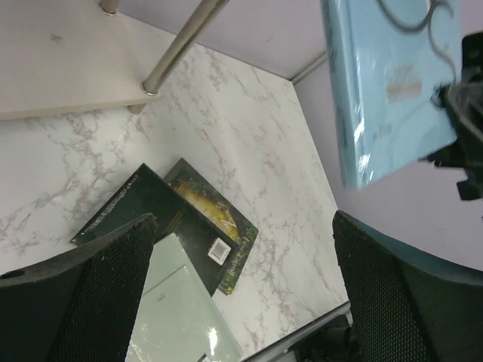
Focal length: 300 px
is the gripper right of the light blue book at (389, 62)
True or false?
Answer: false
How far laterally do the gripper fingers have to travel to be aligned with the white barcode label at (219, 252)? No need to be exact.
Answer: My estimate is 4 cm left.
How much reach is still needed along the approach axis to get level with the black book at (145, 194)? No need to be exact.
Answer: 19 cm.
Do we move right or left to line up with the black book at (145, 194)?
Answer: Left, as far as I can tell.
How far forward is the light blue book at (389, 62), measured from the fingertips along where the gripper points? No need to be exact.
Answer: Still 8 cm.
